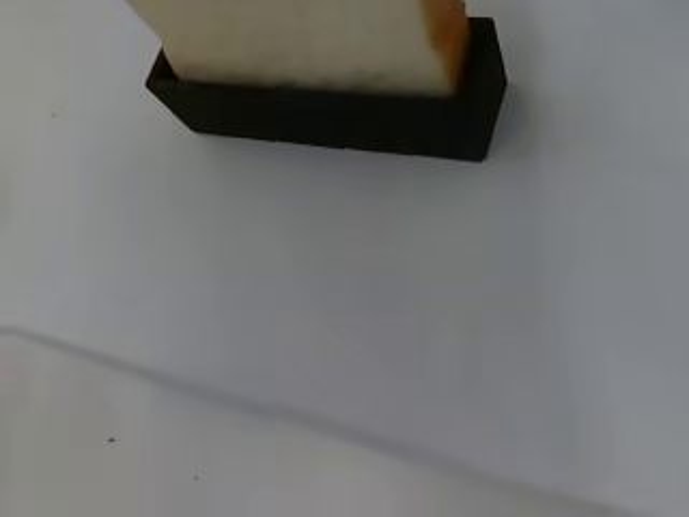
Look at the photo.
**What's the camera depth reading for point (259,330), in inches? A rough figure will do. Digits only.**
14

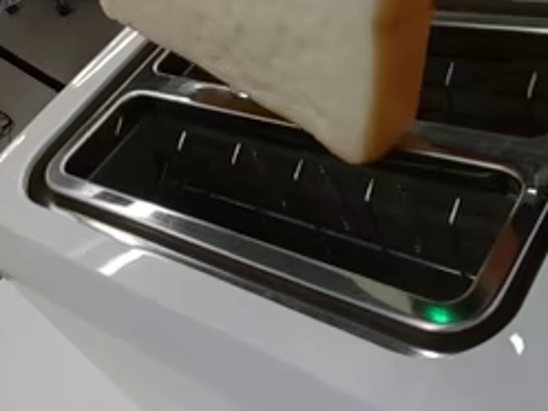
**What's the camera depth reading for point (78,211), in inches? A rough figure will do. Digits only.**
8

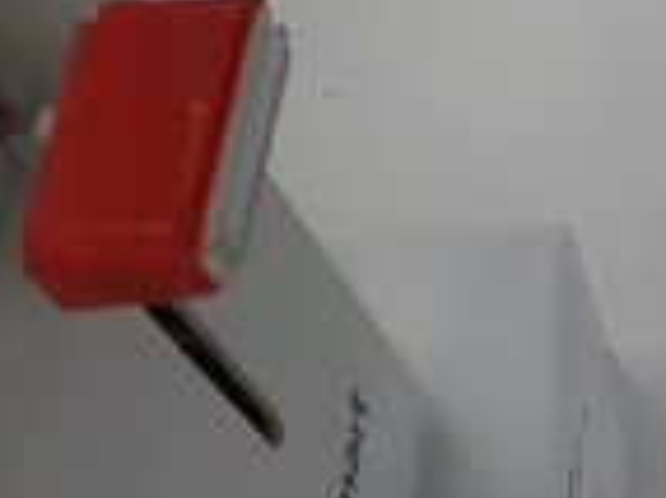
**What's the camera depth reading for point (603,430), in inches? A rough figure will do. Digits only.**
12

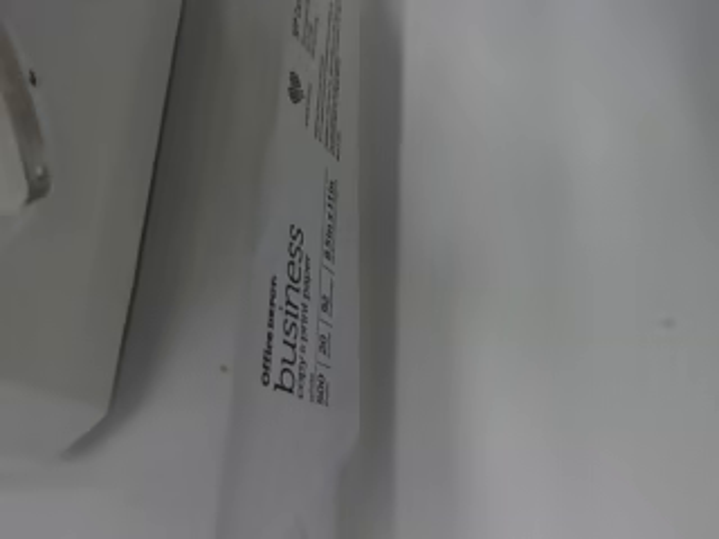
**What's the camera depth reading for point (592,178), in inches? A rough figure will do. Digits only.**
7

